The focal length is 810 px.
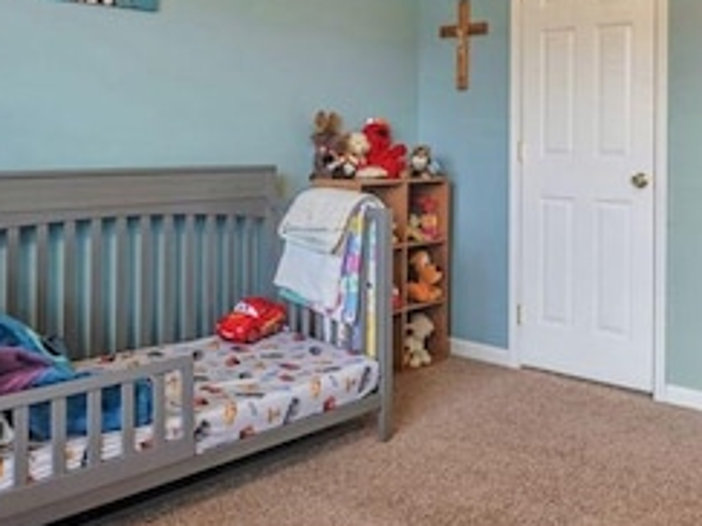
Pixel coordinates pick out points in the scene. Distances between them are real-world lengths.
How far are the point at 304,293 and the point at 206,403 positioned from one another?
709 mm

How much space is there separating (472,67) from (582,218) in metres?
0.97

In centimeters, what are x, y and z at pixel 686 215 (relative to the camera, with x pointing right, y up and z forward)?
(139, 19, 316)

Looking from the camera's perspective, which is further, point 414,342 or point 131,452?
point 414,342

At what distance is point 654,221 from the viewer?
10.7ft

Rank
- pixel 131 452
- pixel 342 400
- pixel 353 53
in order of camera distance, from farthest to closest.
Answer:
1. pixel 353 53
2. pixel 342 400
3. pixel 131 452

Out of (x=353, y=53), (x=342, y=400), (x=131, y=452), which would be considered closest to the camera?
(x=131, y=452)

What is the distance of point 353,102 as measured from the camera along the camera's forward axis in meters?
3.96

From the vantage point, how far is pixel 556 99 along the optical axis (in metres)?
3.60

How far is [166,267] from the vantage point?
3359mm

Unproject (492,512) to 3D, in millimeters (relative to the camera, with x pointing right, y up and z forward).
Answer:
(441, -728, 2509)

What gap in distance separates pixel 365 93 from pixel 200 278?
4.00ft

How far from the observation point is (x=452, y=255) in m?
4.20

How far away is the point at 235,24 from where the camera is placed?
349 centimetres

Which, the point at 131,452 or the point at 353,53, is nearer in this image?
the point at 131,452

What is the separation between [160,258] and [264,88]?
87cm

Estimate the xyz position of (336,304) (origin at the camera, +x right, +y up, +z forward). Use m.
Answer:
(-0.03, -0.14, 3.17)

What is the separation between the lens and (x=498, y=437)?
10.1ft

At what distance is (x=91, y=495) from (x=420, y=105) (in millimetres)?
2499

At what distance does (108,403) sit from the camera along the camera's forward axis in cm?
261

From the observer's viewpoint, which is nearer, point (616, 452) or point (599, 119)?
point (616, 452)

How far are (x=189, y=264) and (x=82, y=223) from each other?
431 millimetres

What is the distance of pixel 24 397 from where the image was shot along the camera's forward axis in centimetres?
232
